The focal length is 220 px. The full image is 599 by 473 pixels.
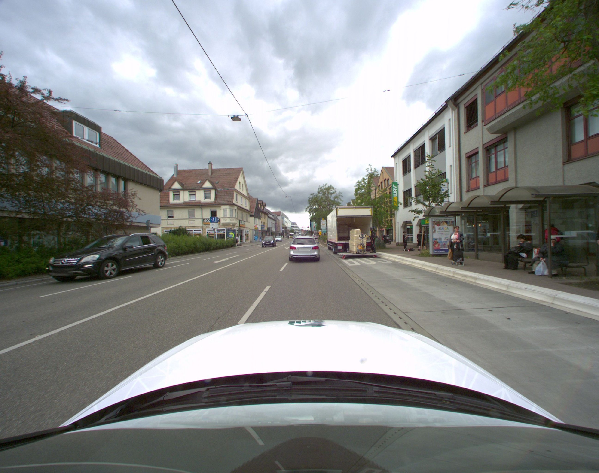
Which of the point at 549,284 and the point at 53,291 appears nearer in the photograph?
the point at 549,284

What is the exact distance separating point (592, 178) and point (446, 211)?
15.1 ft

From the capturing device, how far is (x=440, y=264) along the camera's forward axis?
29.2 ft

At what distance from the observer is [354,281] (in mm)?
7219

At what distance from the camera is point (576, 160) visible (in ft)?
28.4

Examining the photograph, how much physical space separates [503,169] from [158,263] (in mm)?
18785

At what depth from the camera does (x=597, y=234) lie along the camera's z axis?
5.93m

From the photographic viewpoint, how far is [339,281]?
738cm

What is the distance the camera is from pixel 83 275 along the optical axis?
9152 mm

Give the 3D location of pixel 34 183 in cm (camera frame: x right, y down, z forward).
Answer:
(-1318, -253, 1098)

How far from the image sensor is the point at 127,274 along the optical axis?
9373mm

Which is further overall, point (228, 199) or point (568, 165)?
point (228, 199)

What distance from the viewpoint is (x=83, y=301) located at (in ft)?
17.3

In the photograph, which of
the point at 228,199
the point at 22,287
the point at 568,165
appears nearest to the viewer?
the point at 22,287

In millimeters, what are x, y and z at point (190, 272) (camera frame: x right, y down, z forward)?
(-4772, 1536, 9426)

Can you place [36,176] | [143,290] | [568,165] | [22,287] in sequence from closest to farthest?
[143,290] < [22,287] < [568,165] < [36,176]

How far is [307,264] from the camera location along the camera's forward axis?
1186 centimetres

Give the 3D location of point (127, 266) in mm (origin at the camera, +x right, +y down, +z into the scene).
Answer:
(-7450, 1306, 9500)

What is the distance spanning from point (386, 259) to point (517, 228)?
6390mm

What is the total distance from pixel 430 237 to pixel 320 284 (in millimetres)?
8591

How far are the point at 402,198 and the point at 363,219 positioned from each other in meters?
8.85

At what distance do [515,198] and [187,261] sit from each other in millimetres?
16633

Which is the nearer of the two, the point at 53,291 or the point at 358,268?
the point at 53,291
